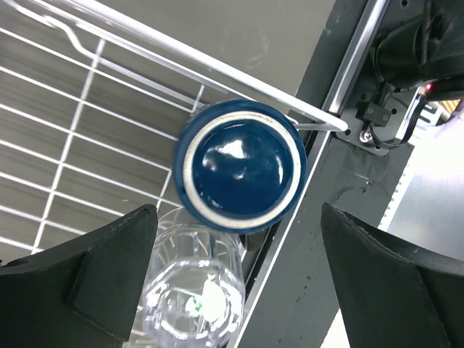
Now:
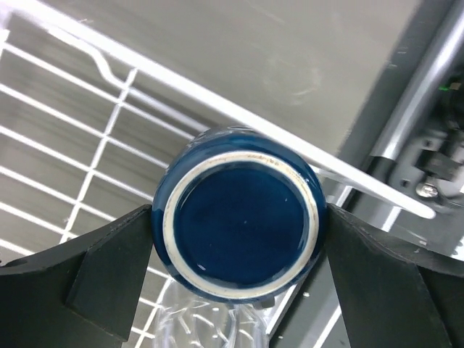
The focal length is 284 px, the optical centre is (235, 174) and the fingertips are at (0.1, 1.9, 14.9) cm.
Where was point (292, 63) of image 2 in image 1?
[244, 32]
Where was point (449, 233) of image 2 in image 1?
[388, 172]
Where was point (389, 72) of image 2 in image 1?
[328, 38]
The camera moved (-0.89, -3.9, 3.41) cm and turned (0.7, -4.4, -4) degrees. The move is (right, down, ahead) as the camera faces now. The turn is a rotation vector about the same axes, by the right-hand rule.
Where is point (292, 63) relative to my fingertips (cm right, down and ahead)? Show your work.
In image 1: (244, 32)
Lens distortion: small
Without the rotation = (244, 32) rotated by (-0.7, 4.4, 4) degrees = (276, 37)
Shift in y = 37 − 63 = -26 px
Pixels from centre = 37 − 174 = -137 px
Depth = (focal length × move down − pixels from centre × move ahead) ÷ shift = (284 × (-3.9) − (-137) × 3.41) ÷ (-26) = (-1107.6 − (-467.17)) ÷ (-26) = -640.43 ÷ (-26) = 24.6 cm
Right of the camera = (x − centre x) × depth ÷ focal length = (292 − 235) × 24.6 ÷ 284 = 4.9 cm
Down from the camera = (y − centre y) × depth ÷ focal length = (63 − 174) × 24.6 ÷ 284 = -9.6 cm
Offset = (right, down, depth) − fingertips = (4.9, -9.6, 24.6) − (0.1, 1.9, 14.9) = (4.8, -11.5, 9.7) cm
Between the fingers? no
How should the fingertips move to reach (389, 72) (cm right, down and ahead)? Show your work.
In image 1: (328, 38)
Lens distortion: small
Without the rotation = (328, 38) rotated by (-0.7, 4.4, 4) degrees = (362, 46)
Shift in x = 362 − 389 = -27 px
Pixels from centre = 362 − 235 = 127 px
Depth = (focal length × move right − pixels from centre × move ahead) ÷ shift = (284 × (-0.89) − 127 × 3.41) ÷ (-27) = (-252.76 − 433.07) ÷ (-27) = -685.83 ÷ (-27) = 25.4 cm
Right of the camera ≈ 13.9 cm
Down from the camera ≈ -9.3 cm
Offset = (right, down, depth) − fingertips = (13.9, -9.3, 25.4) − (0.1, 1.9, 14.9) = (13.8, -11.2, 10.5) cm
Between the fingers? no
